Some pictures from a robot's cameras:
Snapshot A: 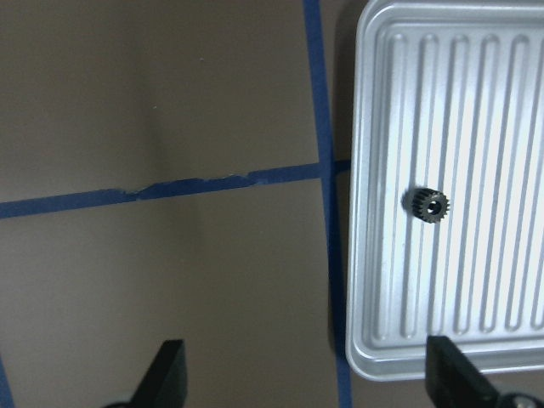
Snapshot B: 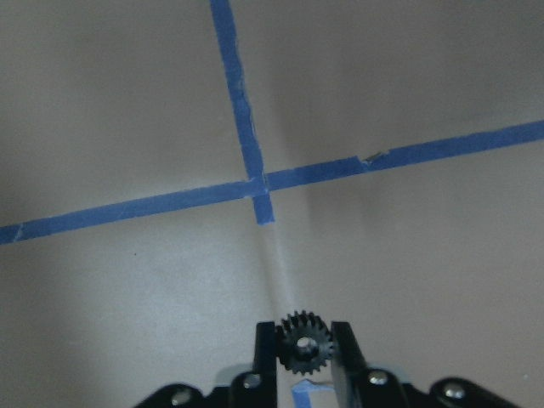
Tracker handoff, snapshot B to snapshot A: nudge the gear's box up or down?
up

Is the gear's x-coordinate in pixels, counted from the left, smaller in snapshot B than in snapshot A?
yes

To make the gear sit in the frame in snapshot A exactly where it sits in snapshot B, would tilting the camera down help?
no

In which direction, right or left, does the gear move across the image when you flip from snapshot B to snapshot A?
right

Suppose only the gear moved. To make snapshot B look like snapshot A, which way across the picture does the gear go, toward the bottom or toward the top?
toward the top

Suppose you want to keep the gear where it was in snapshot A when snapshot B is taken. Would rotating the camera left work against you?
no

